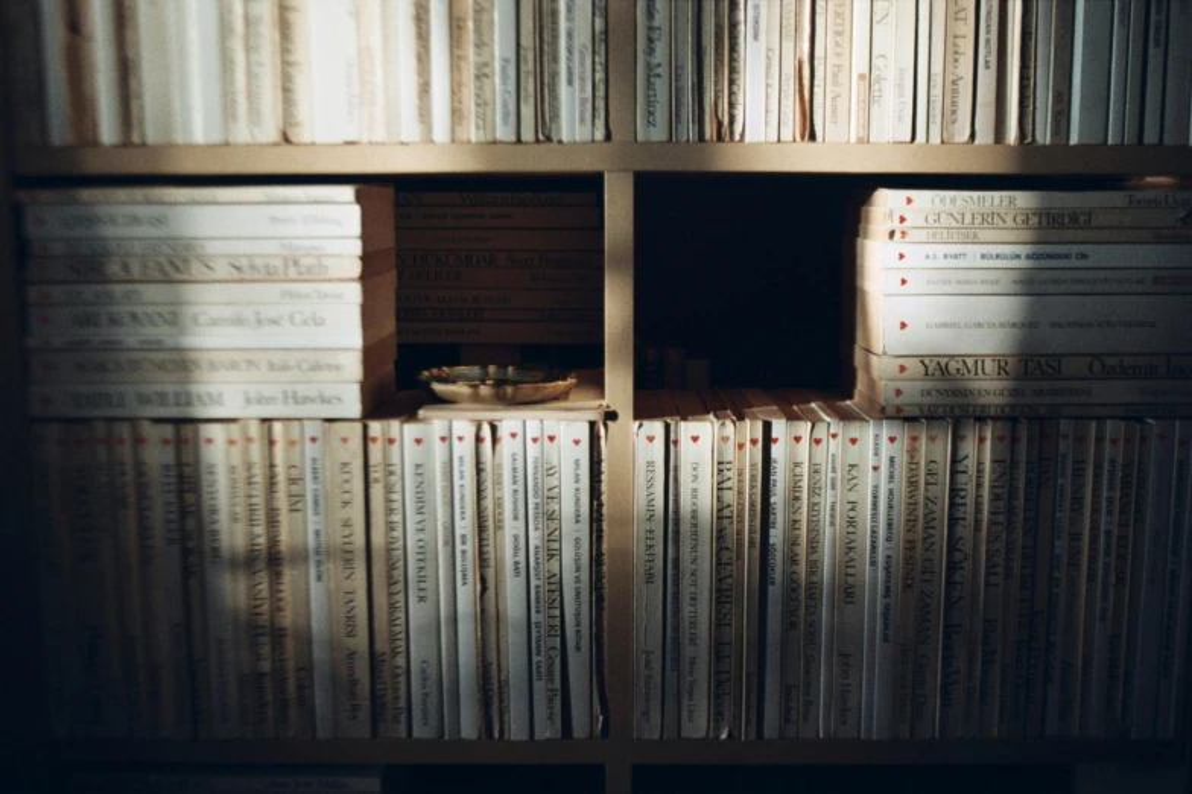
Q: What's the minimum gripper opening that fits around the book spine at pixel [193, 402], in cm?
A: 1.8 cm
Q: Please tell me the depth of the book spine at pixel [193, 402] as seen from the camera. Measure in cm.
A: 100.0 cm
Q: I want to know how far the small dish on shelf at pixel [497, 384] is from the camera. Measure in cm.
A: 102.6 cm
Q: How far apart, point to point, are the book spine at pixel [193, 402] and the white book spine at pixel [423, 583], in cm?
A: 17.7 cm
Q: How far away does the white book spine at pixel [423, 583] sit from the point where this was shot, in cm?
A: 101.1 cm
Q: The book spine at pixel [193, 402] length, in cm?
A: 19.8 cm
